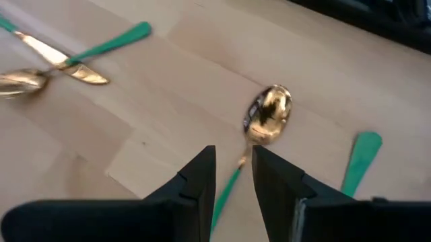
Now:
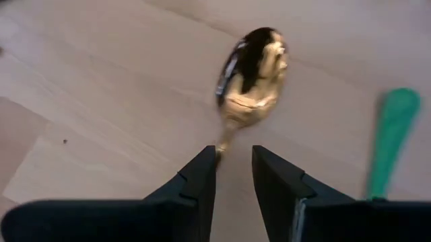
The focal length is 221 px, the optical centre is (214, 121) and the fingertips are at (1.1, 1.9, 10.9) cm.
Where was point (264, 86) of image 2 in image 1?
[273, 124]
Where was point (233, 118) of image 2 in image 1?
[253, 140]
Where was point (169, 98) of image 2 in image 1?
[212, 122]
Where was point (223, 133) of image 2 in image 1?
[245, 149]
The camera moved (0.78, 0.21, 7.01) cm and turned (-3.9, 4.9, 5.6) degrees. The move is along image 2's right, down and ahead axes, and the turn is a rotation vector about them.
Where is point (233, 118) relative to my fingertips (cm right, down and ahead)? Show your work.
In image 1: (253, 140)
Lens distortion: small
With the camera's turn undone = (253, 140) rotated by (3.9, -4.9, -5.6) degrees = (235, 122)
Disparity in y = 122 - 118 = 4 px, too small to triangulate
Estimated depth ≈ 12.0 cm
Right of the camera = (x - centre x) · depth / focal length = (233 - 214) · 12.0 / 221 = 1.0 cm
Down from the camera = (y - centre y) · depth / focal length = (118 - 121) · 12.0 / 221 = -0.2 cm
Offset = (right, down, depth) - fingertips = (1.0, -0.2, 12.0) - (1.1, 1.9, 10.9) = (-0.1, -2.1, 1.1) cm
Between the fingers? no
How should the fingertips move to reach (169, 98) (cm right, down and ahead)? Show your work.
In image 1: (212, 122)
Lens distortion: small
With the camera's turn undone = (212, 122) rotated by (3.9, -4.9, -5.6) degrees = (192, 108)
Disparity in x = 192 - 169 = 23 px
Pixels from centre = 192 - 214 = -22 px
Depth = (focal length · move right - pixels from centre · move ahead) / disparity = (221 · 0.78 - (-22) · 7.01) / 23 = (172.38 - (-154.22)) / 23 = 326.6 / 23 = 14.2 cm
Right of the camera = (x - centre x) · depth / focal length = (169 - 214) · 14.2 / 221 = -2.9 cm
Down from the camera = (y - centre y) · depth / focal length = (98 - 121) · 14.2 / 221 = -1.5 cm
Offset = (right, down, depth) - fingertips = (-2.9, -1.5, 14.2) - (1.1, 1.9, 10.9) = (-4.0, -3.4, 3.3) cm
Between the fingers? no
